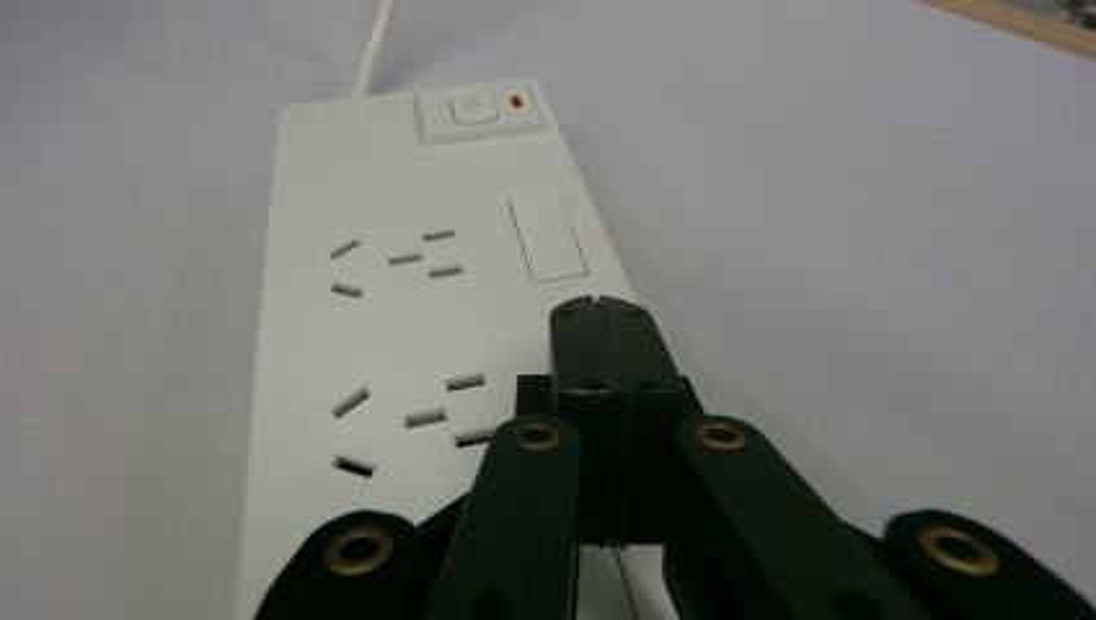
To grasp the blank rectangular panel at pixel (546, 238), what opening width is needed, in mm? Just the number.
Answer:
14
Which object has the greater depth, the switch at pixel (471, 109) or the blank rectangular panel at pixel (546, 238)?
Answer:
switch
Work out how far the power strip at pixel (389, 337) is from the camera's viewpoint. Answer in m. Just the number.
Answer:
0.122
